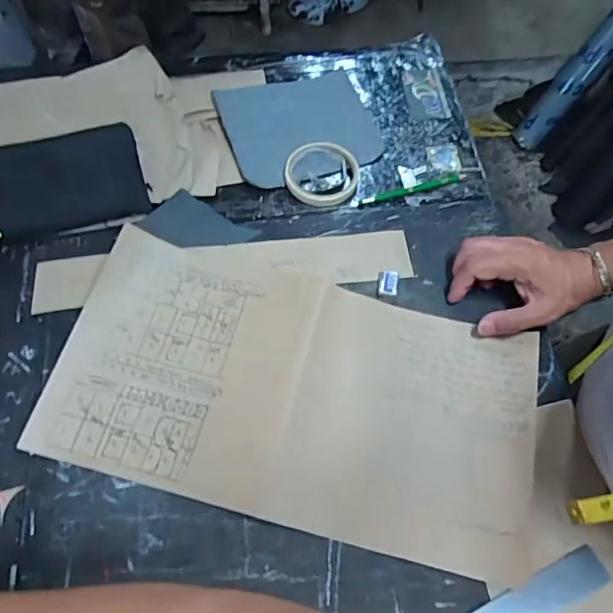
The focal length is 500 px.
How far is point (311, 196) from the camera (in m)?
0.59
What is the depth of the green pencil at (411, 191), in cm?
60.0
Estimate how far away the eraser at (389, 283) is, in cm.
51.4
